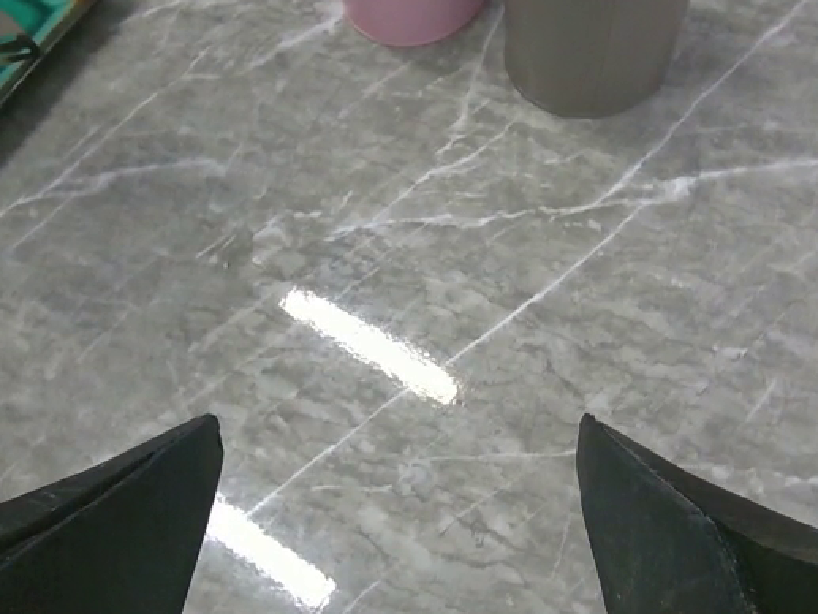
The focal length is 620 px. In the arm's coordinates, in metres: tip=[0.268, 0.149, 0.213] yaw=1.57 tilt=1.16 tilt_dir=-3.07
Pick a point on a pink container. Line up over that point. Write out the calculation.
Pink container: at (399, 11)
Going straight down, the gripper lands at: (472, 490)
Offset right in the image ≈ -0.035 m
Offset up in the image ≈ 0.297 m
Image right, in the arm's axes = (cos(yaw), sin(yaw)) = (cos(1.57), sin(1.57)) = (0.001, 1.000)
Image up, in the arm's axes = (-sin(yaw), cos(yaw)) = (-1.000, 0.001)
Move = offset right × image right + offset up × image up = -0.035 × (0.001, 1.000) + 0.297 × (-1.000, 0.001) = (-0.297, -0.035) m
New position = tip + move = (0.268, 0.149) + (-0.297, -0.035) = (-0.029, 0.114) m
Distance to move = √((-0.297)² + (-0.035)²) = 0.299 m
Already lined up (within 0.02 m)? 0.299 ≥ 0.02, so no
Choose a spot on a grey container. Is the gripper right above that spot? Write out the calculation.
Grey container: at (589, 49)
Going straight down, the gripper lands at: (472, 490)
Offset right in the image ≈ 0.075 m
Offset up in the image ≈ 0.227 m
Image right, in the arm's axes = (cos(yaw), sin(yaw)) = (cos(1.57), sin(1.57)) = (0.001, 1.000)
Image up, in the arm's axes = (-sin(yaw), cos(yaw)) = (-1.000, 0.001)
Move = offset right × image right + offset up × image up = 0.075 × (0.001, 1.000) + 0.227 × (-1.000, 0.001) = (-0.227, 0.075) m
New position = tip + move = (0.268, 0.149) + (-0.227, 0.075) = (0.041, 0.224) m
Distance to move = √((-0.227)² + 0.075²) = 0.239 m
Lined up (within 0.02 m)? 0.239 ≥ 0.02, so no
